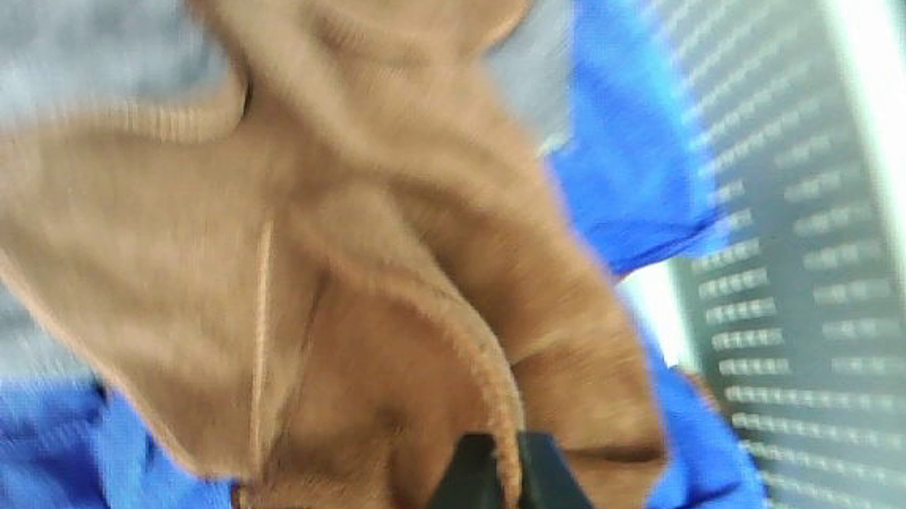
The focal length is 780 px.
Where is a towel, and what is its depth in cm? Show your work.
Pixel: (332, 261)
Edges: (103, 373), (579, 241)
Size in the image = sqrt((579 - 103)^2 + (373 - 241)^2) = 494 px
Actual size ≈ 14.7 cm
Depth = focal length * actual size / size in the image = 780 * 14.7 / 494 = 23.2 cm
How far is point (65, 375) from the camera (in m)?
0.227
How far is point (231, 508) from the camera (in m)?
0.254
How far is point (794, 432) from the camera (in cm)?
25.7
